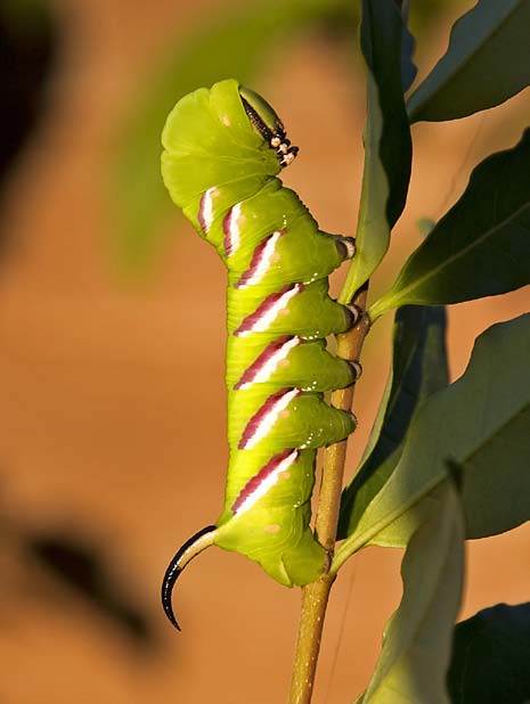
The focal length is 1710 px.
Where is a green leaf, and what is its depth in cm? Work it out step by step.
Pixel: (398, 403)
Opposite edges: (341, 538), (437, 308)
Size in the image = sqrt((437 - 341)^2 + (538 - 308)^2) = 249 px
Real size: about 3.4 cm
Distance from the camera = focal length * real size / size in the image = 1710 * 3.4 / 249 = 23.3 cm
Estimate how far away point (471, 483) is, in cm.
19.7
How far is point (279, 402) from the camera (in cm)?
23.5
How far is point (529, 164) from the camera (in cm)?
20.3
